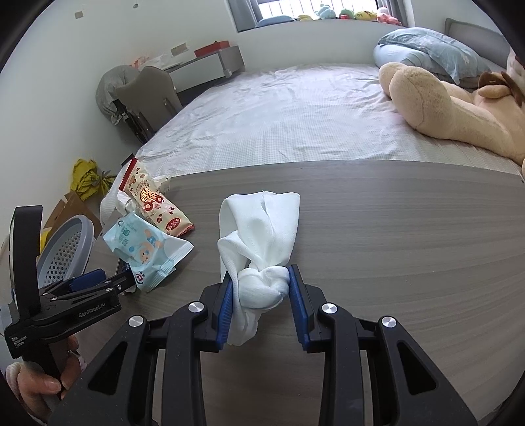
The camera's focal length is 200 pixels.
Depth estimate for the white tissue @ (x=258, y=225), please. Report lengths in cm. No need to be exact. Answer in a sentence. From the lens, the white tissue @ (x=258, y=225) is about 12 centimetres away.
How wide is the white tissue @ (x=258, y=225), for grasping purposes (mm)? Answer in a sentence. The real width of the white tissue @ (x=258, y=225) is roughly 38 millimetres.
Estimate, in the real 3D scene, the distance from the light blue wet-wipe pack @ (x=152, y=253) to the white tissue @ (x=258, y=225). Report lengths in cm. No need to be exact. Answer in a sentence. A straight line from the light blue wet-wipe pack @ (x=152, y=253) to the white tissue @ (x=258, y=225) would be 12 centimetres long.
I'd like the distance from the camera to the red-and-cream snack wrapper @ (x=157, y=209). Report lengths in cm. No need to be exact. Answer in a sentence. The distance between the lens and the red-and-cream snack wrapper @ (x=157, y=209) is 20 centimetres.
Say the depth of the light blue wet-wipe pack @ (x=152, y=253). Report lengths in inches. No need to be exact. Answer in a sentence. The light blue wet-wipe pack @ (x=152, y=253) lies at roughly 7 inches from the camera.
